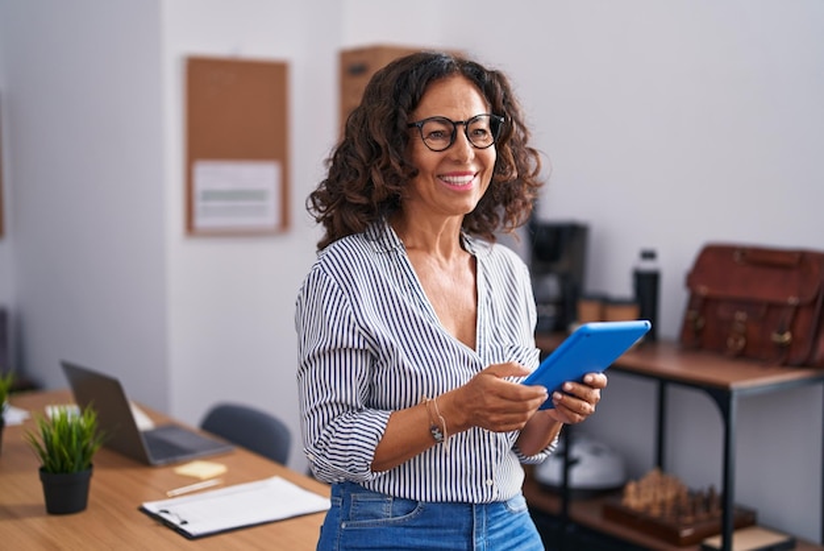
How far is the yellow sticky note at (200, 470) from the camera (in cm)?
263.9
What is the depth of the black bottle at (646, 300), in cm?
379.5
